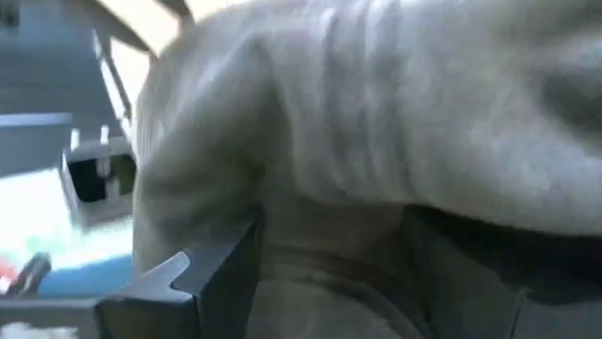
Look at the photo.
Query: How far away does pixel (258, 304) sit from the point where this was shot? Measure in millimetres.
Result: Somewhere near 103 mm.
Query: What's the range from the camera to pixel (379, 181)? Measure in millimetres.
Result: Its depth is about 80 mm.
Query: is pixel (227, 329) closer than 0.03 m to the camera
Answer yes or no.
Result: no
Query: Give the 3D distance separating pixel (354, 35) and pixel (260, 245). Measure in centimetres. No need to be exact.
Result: Somewhere around 6 cm.
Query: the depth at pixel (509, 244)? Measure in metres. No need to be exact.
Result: Somewhere near 0.08 m.
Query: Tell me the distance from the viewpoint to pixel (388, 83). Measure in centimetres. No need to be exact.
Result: I'd say 7 cm.
